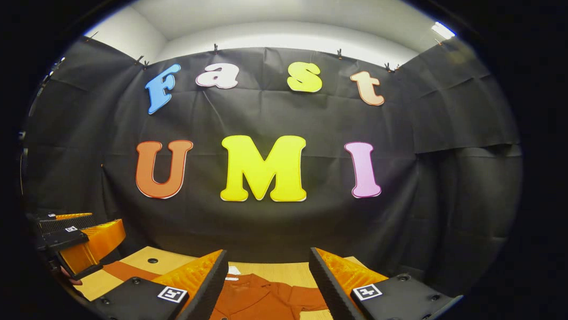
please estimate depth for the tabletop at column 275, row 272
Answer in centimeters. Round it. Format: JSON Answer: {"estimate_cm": 59}
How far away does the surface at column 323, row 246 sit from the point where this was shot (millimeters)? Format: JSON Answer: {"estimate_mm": 710}
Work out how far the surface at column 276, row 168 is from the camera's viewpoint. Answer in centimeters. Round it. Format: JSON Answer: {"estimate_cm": 74}
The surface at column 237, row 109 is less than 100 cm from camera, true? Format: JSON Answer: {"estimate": true}
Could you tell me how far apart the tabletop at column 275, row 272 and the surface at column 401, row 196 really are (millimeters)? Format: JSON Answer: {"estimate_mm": 820}
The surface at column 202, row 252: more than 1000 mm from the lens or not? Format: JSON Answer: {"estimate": false}
